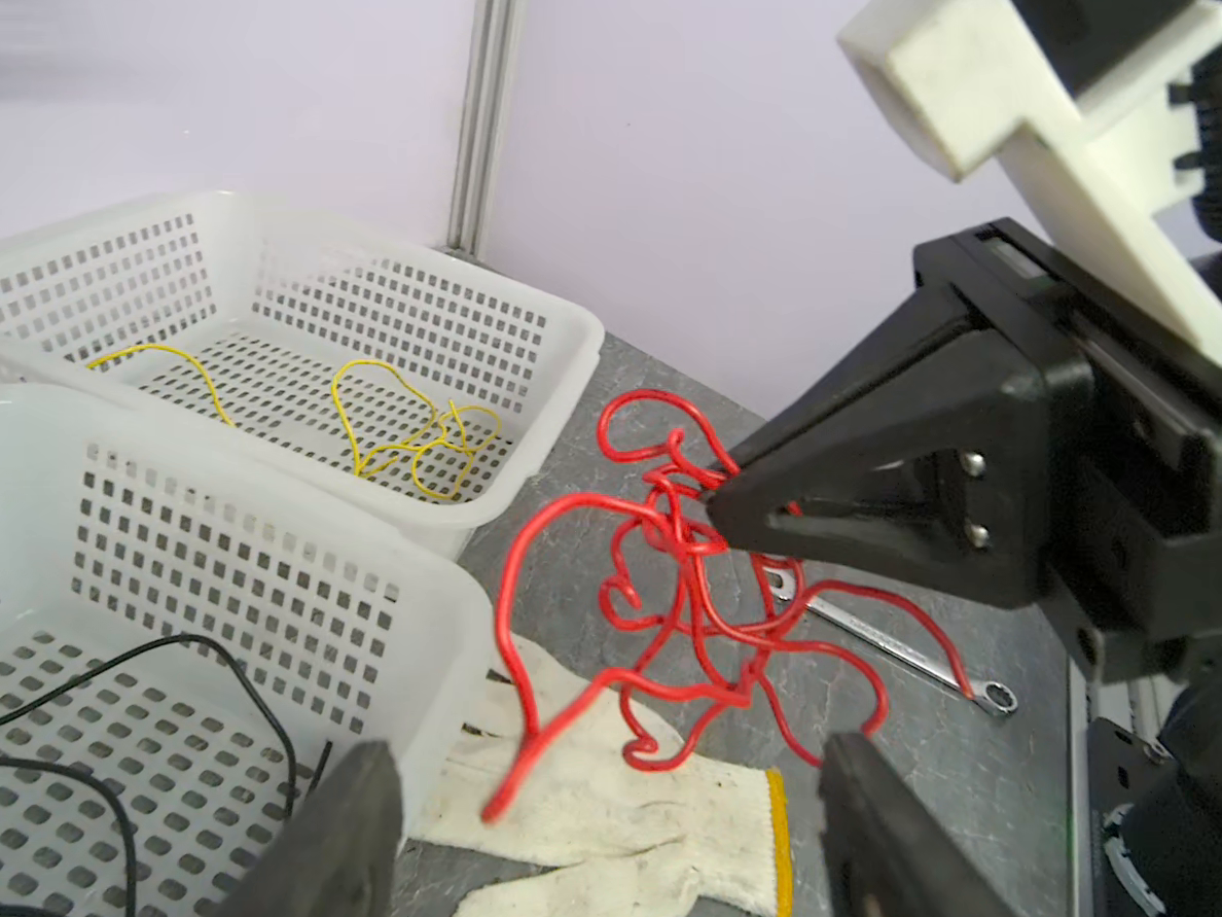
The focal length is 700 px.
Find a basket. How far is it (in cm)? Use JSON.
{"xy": [272, 289], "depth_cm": 58.1}
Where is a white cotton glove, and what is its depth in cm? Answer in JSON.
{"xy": [649, 843], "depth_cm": 32.5}
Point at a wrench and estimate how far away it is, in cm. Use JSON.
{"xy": [992, 697], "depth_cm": 46.3}
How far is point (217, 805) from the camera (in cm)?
29.5
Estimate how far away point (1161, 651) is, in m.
0.143
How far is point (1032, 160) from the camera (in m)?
0.131
